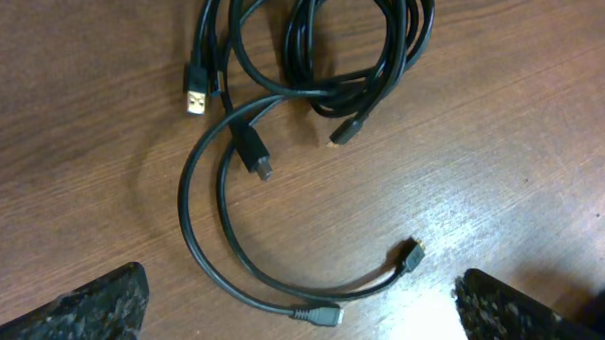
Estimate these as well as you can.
### depth of the spot at pixel (492, 80)
(A) 30.7 centimetres
(B) 62.1 centimetres
(C) 43.7 centimetres
A

### Can you tell how far the spot at pixel (456, 244) is from the camera?
(A) 27.3 centimetres
(B) 13.9 centimetres
(C) 53.8 centimetres
(D) 7.0 centimetres
A

### What's the depth of the spot at pixel (84, 160) in this frame?
(A) 19.5 centimetres
(B) 40.8 centimetres
A

### does the spot at pixel (313, 162) exceed 10 centimetres in distance from the camera
(A) No
(B) Yes
B

### the spot at pixel (318, 190) or the spot at pixel (503, 128) nearer to camera
(A) the spot at pixel (318, 190)
(B) the spot at pixel (503, 128)
A

### how far the spot at pixel (188, 56) from the spot at pixel (84, 160)
(A) 1.9 centimetres
(B) 0.9 centimetres
(C) 9.2 centimetres
(D) 4.2 centimetres
C

### Depth reading at the spot at pixel (188, 56)?
(A) 10.3 centimetres
(B) 22.1 centimetres
(C) 101.7 centimetres
(D) 47.4 centimetres
B

